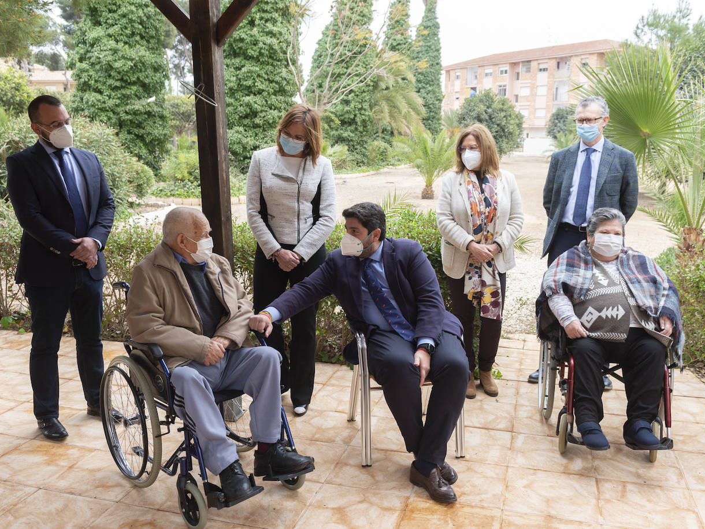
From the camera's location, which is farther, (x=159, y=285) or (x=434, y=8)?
(x=434, y=8)

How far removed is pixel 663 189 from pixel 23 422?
573cm

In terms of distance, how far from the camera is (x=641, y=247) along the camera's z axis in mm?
11450

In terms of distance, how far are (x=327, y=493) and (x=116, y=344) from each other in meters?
2.78

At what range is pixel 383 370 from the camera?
8.74 feet

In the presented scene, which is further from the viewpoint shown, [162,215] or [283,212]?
[162,215]

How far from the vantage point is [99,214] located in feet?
10.6

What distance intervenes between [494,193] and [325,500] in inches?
77.1

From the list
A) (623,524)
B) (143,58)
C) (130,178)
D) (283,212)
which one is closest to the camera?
(623,524)

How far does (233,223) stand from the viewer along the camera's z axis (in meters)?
4.45

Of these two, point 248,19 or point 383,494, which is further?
point 248,19

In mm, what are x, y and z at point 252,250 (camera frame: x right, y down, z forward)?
(-721, -104, 4217)

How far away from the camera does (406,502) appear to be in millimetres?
2562

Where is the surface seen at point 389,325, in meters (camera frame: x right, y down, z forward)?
(0.18, 0.30, 2.85)

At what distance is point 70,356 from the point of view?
4411mm

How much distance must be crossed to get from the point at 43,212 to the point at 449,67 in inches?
1914

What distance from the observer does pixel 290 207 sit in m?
3.30

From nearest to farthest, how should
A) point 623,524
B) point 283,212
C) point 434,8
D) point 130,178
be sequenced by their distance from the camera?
point 623,524 < point 283,212 < point 130,178 < point 434,8

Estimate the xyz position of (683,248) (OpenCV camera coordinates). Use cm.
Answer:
(276, -13, 482)

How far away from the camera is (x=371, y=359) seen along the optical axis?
2735 mm

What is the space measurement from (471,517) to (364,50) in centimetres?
1559

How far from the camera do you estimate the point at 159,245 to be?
261 centimetres

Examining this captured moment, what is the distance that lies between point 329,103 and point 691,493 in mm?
16720
